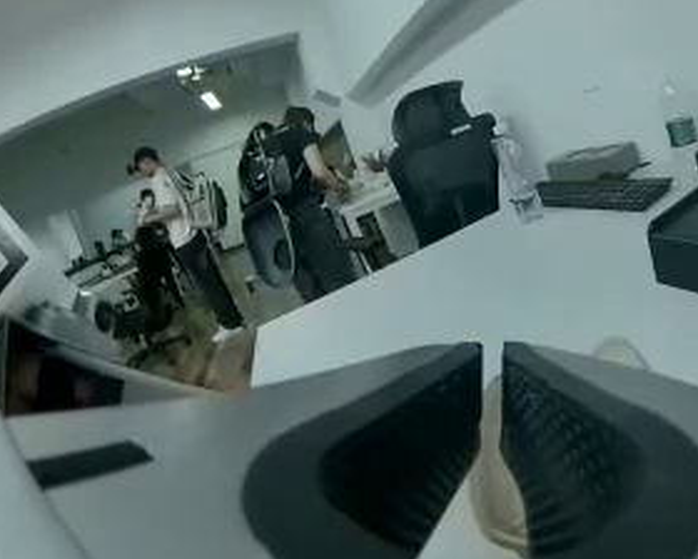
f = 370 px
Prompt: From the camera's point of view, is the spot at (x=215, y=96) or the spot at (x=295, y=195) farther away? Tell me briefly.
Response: The spot at (x=215, y=96), it's more distant.

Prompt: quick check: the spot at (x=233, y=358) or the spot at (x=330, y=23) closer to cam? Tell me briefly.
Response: That would be the spot at (x=330, y=23).

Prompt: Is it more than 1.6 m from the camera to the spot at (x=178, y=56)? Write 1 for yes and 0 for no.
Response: 1

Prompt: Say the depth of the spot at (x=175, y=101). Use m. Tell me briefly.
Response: Close to 4.89 m.

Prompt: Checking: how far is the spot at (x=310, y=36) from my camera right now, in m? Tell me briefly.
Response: I'd estimate 2.80 m.

